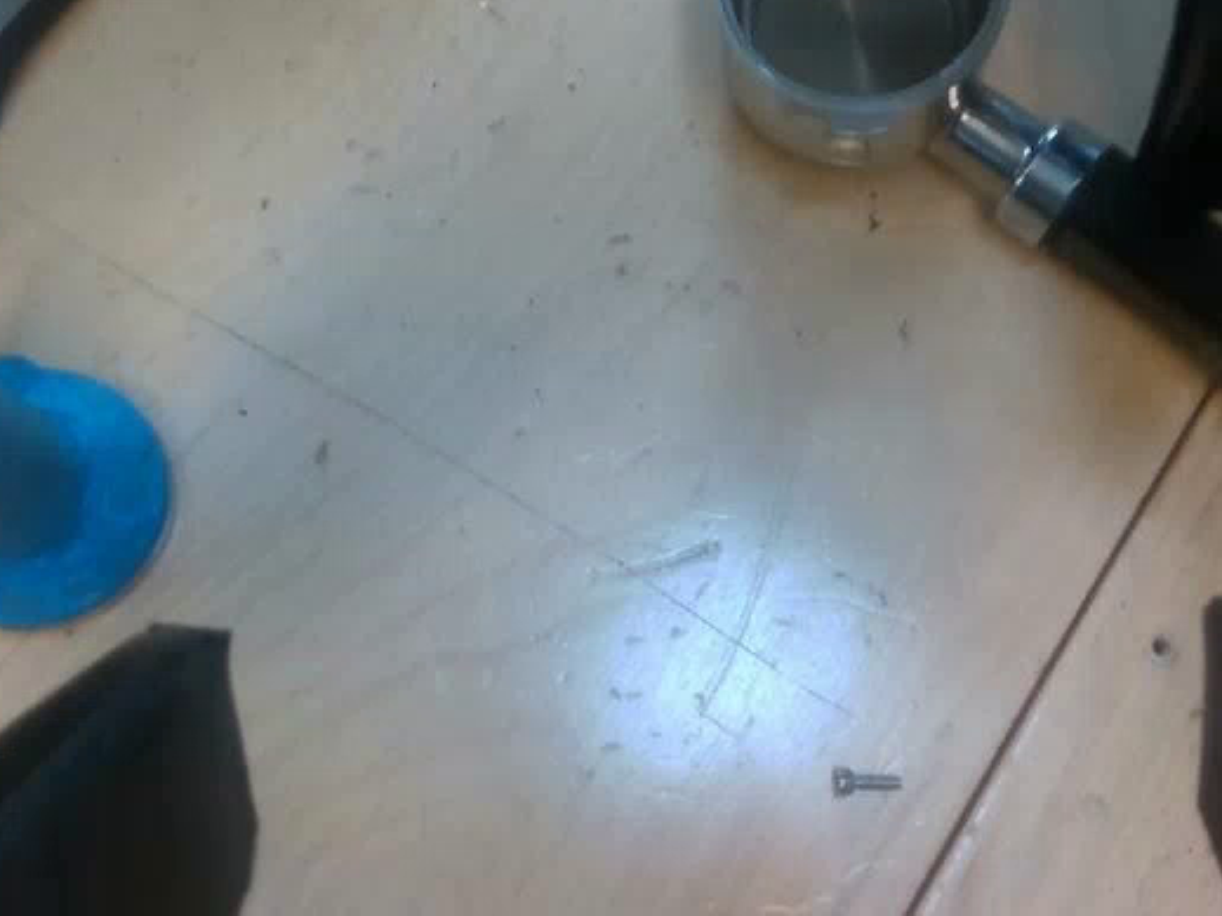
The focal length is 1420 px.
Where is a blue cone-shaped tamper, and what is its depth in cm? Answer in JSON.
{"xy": [36, 467], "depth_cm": 24.4}
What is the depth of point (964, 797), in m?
0.29
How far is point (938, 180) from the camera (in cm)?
32.2
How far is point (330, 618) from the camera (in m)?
0.28
